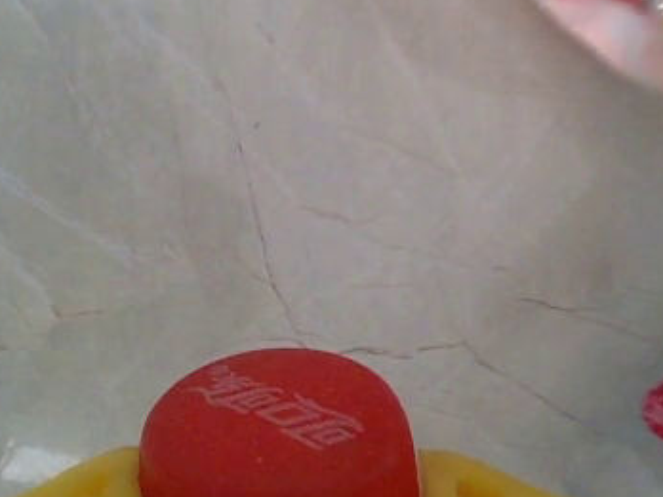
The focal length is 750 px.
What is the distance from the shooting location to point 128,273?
0.437ft

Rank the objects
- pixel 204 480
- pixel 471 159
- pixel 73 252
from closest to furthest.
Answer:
pixel 204 480, pixel 73 252, pixel 471 159

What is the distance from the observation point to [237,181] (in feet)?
0.45

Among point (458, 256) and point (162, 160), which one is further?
point (458, 256)

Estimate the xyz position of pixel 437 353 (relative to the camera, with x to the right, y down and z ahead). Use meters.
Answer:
(0.022, 0.022, 0.158)

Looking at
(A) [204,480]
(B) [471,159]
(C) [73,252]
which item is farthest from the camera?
(B) [471,159]

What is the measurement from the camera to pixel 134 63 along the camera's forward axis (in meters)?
0.12

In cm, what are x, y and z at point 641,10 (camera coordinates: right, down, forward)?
(4.3, -3.3, 10.6)

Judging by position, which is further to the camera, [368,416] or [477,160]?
[477,160]

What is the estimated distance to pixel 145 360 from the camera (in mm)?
138

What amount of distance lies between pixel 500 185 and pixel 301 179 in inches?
1.65

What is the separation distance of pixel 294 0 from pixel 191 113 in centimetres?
2.7

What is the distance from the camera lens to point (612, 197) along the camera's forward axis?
0.16m

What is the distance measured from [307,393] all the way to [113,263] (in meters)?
0.06

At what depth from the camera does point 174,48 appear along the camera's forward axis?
5.00 inches

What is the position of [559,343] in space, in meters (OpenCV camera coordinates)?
(0.049, 0.021, 0.168)

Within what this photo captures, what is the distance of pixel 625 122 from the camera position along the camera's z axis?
0.525ft

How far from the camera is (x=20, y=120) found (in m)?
0.12

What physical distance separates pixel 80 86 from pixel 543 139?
0.300 ft

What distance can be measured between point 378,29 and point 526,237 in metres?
0.05

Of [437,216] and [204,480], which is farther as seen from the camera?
[437,216]

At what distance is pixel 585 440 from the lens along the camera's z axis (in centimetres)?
17.6

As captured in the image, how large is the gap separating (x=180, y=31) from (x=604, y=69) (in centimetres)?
8.7
